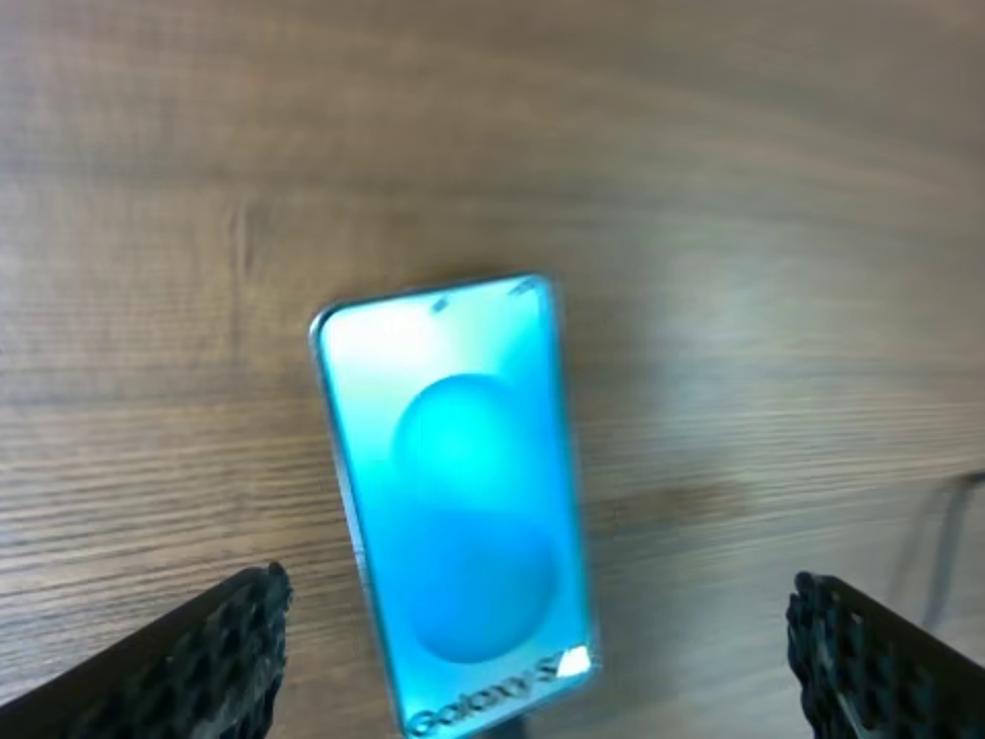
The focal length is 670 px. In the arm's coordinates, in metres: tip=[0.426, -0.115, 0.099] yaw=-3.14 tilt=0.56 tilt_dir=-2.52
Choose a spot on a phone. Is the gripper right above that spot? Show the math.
Phone: pixel (440, 358)
Spot straight below the gripper: (377, 445)
Gap right in the image: about 0.018 m
Gap up in the image: about 0.024 m
Image right, in the arm's axes = (cos(yaw), sin(yaw)) = (cos(-3.14), sin(-3.14)) = (-1.000, -0.002)
Image up, in the arm's axes = (-sin(yaw), cos(yaw)) = (0.002, -1.000)
Move = gap right * image right + gap up * image up = 0.018 * (-1.000, -0.002) + 0.024 * (0.002, -1.000) = (-0.018, -0.024) m
Target = tip + move = (0.426, -0.115) + (-0.018, -0.024) = (0.408, -0.139) m
Distance to move = sqrt((-0.018)^2 + (-0.024)^2) = 0.030 m
Lined up (within 0.02 m)? 0.030 >= 0.02, so no
